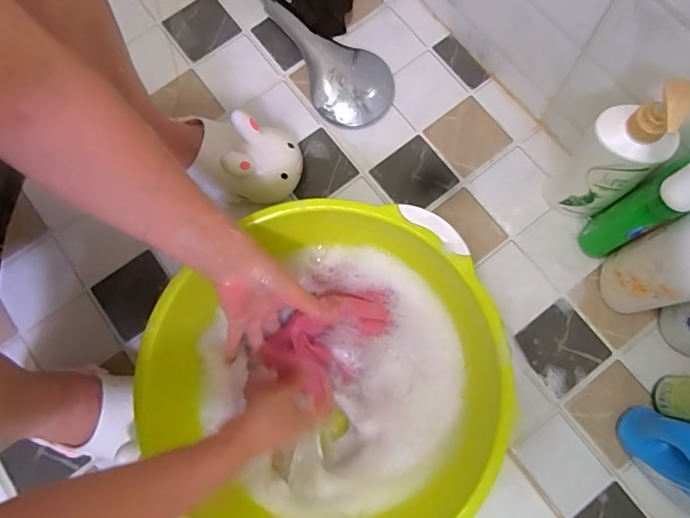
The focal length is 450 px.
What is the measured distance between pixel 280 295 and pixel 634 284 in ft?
1.280

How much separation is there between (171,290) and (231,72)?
401mm

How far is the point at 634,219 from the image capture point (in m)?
0.464

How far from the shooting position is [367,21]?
0.712 meters

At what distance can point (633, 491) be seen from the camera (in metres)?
0.526

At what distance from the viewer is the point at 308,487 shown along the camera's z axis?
1.749 feet

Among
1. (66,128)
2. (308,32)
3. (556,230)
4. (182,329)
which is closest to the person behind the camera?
(66,128)

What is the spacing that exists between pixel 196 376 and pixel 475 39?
0.595 m

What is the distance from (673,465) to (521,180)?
1.377 ft

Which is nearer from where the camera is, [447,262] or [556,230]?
[447,262]

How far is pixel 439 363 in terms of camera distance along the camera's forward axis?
521 millimetres

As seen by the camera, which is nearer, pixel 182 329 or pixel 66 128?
pixel 66 128

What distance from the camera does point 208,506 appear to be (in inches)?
17.97

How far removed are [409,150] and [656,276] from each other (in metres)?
0.351

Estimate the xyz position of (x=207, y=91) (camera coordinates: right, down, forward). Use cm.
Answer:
(-21.0, -25.7, 71.1)

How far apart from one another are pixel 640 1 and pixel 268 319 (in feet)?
1.634

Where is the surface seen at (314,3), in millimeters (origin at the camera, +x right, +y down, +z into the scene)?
(-45, -389, 696)

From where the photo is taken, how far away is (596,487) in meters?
0.532

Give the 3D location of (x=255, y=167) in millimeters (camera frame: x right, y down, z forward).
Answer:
(-117, -120, 606)

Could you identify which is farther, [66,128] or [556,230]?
[556,230]

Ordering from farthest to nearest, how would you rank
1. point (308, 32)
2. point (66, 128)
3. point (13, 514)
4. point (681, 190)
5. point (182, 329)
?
point (308, 32) → point (182, 329) → point (681, 190) → point (66, 128) → point (13, 514)

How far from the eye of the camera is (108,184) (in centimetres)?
35.9

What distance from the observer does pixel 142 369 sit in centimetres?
46.3
